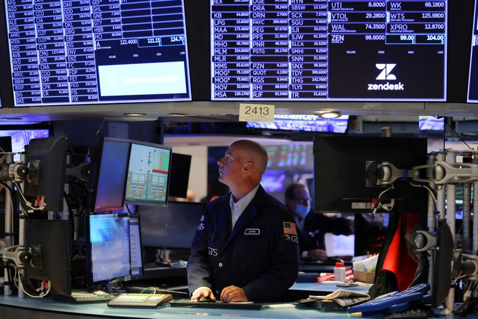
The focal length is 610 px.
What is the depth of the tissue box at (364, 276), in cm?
455.5
